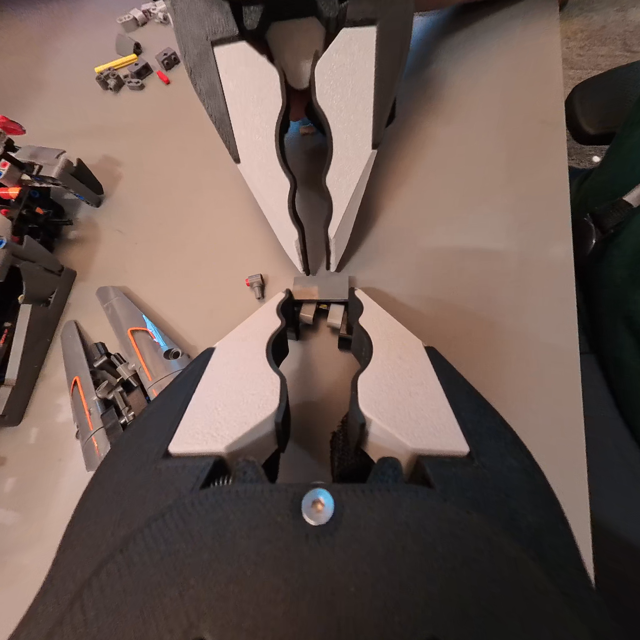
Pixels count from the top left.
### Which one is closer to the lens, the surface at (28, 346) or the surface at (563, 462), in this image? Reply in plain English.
In this photo, of the surface at (28, 346) and the surface at (563, 462), the one closer to the camera is the surface at (563, 462).

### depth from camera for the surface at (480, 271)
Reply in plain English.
The z-distance from the camera to the surface at (480, 271) is 6.3 inches.

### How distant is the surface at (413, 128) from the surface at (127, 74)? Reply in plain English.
Straight-line distance, the surface at (127, 74) to the surface at (413, 128): 10.0 inches.

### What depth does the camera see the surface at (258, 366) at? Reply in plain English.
In camera coordinates, the surface at (258, 366) has a depth of 3.4 inches.

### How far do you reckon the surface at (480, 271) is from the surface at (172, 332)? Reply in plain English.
The actual distance between the surface at (480, 271) and the surface at (172, 332) is close to 7.5 inches.

